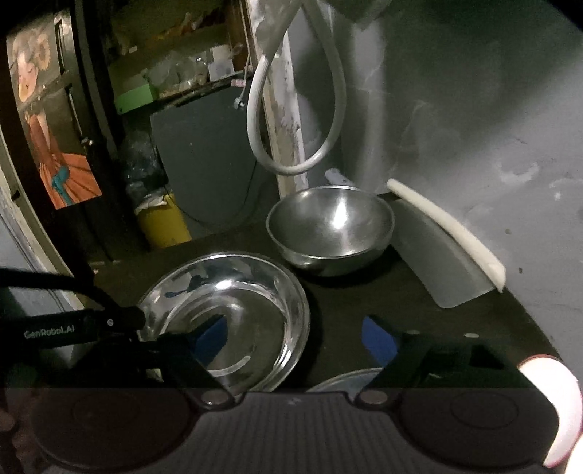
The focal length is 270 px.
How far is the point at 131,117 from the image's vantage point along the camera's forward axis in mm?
1312

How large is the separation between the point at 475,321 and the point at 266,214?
916 millimetres

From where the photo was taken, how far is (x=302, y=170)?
0.49m

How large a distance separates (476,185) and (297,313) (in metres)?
0.23

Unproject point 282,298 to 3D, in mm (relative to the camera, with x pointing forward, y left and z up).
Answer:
(232, 11, -41)

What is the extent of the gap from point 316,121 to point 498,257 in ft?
1.39

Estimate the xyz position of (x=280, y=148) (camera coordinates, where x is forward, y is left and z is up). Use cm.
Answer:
(56.5, 3.4, 22.3)

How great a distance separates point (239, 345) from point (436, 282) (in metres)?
0.20

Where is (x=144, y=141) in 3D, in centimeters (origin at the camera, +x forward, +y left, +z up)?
(134.6, 90.6, 65.1)

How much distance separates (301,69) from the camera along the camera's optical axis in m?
0.44

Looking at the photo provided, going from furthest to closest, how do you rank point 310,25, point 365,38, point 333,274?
point 310,25 → point 365,38 → point 333,274

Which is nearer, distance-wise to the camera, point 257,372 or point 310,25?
point 257,372

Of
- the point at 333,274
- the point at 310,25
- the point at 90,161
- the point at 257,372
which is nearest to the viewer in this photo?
the point at 257,372

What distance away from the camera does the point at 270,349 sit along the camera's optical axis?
0.21 meters

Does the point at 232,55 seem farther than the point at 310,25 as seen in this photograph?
Yes

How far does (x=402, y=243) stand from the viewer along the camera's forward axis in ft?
0.94

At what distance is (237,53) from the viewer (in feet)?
4.26

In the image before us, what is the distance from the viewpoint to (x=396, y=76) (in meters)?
0.30

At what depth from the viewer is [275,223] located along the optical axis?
0.900ft

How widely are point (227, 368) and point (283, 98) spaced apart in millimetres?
500

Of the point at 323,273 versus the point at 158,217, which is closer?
the point at 323,273

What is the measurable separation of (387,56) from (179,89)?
1554 mm

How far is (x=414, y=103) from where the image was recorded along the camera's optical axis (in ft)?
0.96
